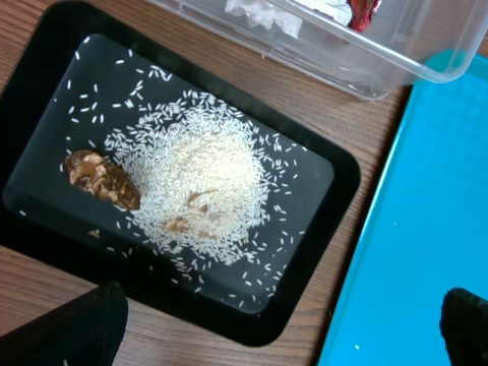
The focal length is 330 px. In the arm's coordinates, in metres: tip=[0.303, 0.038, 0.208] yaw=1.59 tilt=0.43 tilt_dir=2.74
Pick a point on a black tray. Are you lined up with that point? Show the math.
Black tray: pixel (14, 184)
Spot straight below the gripper: (243, 205)
Gap right in the image ≈ -0.187 m
Gap up in the image ≈ 0.021 m
Image right, in the arm's axes = (cos(yaw), sin(yaw)) = (cos(1.59), sin(1.59)) = (-0.019, 1.000)
Image up, in the arm's axes = (-sin(yaw), cos(yaw)) = (-1.000, -0.019)
Move = gap right · image right + gap up · image up = -0.187 · (-0.019, 1.000) + 0.021 · (-1.000, -0.019) = (-0.017, -0.187) m
Goal = tip + move = (0.303, 0.038) + (-0.017, -0.187) = (0.286, -0.149) m
Length of the move = √((-0.017)² + (-0.187)²) = 0.188 m
Lined up (within 0.02 m)? 0.188 ≥ 0.02, so no
